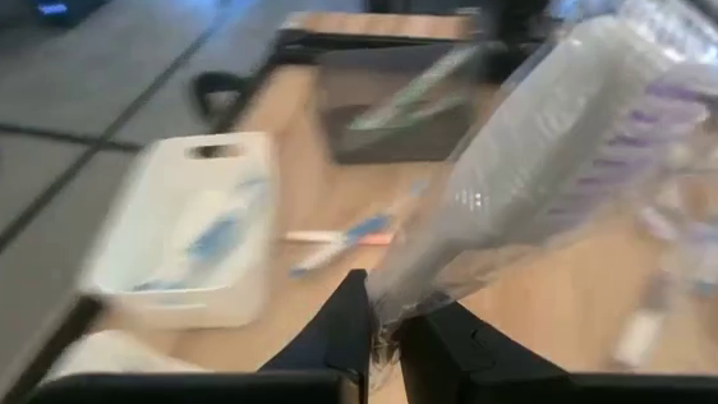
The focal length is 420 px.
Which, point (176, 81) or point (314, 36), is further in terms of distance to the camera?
point (176, 81)

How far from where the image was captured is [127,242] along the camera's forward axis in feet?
1.275

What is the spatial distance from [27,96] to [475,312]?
292.1 centimetres

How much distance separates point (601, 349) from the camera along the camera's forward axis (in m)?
0.342

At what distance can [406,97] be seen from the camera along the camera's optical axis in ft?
1.690

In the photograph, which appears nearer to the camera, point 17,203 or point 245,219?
point 245,219

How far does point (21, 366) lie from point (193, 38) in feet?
8.869

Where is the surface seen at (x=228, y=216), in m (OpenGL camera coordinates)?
(-0.138, -0.016, -0.432)

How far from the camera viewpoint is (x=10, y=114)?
2242 mm

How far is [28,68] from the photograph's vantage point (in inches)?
101.34

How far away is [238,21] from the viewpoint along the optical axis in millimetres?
2762

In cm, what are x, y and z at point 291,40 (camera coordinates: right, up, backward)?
(-11.4, 27.4, -70.8)

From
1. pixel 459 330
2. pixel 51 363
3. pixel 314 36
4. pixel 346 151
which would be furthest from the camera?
pixel 314 36

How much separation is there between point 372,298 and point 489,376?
0.112 ft

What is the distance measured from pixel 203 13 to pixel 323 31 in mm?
2579

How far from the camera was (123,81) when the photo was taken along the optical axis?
2.376 metres

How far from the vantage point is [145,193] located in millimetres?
427

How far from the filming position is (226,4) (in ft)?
9.691

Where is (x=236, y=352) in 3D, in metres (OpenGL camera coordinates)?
(-0.110, -0.135, -0.365)

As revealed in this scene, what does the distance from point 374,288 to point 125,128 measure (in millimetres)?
2343

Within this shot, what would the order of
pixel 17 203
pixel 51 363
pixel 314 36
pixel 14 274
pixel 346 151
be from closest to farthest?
pixel 51 363, pixel 346 151, pixel 314 36, pixel 14 274, pixel 17 203

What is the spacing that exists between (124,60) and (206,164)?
2.572 meters

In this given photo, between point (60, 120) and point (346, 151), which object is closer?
point (346, 151)
